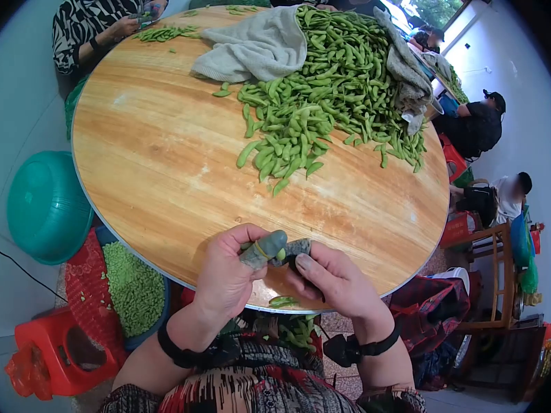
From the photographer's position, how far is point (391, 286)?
13.42 inches

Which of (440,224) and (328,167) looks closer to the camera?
(328,167)

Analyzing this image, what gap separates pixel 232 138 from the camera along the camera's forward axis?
1.121ft

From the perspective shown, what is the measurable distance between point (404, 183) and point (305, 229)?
0.980 ft

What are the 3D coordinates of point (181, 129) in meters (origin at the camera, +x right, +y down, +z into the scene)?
(-0.159, -0.135, 0.321)

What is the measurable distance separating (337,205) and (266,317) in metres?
0.344

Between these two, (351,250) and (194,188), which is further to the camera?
(351,250)

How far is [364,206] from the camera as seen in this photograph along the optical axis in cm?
37.2

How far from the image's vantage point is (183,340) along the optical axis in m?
0.183

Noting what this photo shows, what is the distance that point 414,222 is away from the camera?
0.403 metres

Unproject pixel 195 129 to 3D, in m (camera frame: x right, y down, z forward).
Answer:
(-0.134, -0.136, 0.330)

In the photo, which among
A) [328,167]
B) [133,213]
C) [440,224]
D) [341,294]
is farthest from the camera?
[440,224]

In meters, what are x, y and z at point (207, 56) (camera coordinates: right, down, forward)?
(-0.135, -0.320, 0.344)

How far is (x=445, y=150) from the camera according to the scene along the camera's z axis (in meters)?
1.286

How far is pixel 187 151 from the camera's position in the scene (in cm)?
31.1

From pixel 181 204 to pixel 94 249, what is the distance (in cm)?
55.7

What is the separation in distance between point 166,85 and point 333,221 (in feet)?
1.395

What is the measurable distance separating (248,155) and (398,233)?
32.8 centimetres

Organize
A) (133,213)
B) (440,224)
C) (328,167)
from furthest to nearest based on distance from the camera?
1. (440,224)
2. (328,167)
3. (133,213)

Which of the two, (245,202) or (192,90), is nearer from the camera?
(245,202)

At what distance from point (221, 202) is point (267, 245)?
0.125 m

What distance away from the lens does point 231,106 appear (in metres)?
0.367

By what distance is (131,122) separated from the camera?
0.977 feet
